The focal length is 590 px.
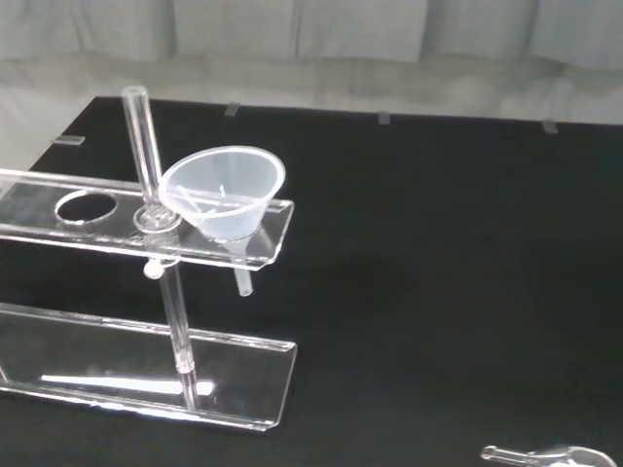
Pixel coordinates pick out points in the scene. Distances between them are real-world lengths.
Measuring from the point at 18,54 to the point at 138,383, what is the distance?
977 mm

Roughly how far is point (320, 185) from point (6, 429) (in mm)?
475

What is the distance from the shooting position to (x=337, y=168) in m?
0.858

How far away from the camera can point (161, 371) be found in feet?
1.836

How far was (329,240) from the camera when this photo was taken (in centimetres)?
72.5

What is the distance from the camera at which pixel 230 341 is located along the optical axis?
58.9 cm

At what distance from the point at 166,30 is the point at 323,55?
1.045 ft

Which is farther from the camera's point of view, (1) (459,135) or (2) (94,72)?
(2) (94,72)

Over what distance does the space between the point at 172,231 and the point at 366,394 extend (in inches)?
9.39

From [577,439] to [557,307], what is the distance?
0.536 ft

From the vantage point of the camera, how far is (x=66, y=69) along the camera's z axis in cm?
130.3

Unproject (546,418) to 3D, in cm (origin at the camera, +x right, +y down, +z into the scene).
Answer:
(20.4, 16.3, 52.9)

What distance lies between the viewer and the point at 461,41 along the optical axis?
1.176m

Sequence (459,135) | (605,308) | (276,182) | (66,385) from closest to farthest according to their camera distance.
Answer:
1. (276,182)
2. (66,385)
3. (605,308)
4. (459,135)

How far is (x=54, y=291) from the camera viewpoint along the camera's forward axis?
64.6 cm

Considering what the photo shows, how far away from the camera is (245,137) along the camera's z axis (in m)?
0.927

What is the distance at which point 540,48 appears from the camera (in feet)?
3.854

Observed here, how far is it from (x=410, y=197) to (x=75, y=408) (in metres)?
0.482

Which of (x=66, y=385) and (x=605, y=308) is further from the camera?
(x=605, y=308)

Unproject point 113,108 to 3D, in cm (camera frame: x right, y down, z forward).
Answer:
(-33.5, -21.0, 99.8)

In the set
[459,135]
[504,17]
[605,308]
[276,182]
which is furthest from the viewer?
[504,17]

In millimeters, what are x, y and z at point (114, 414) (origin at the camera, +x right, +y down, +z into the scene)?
(-175, 158, 524)
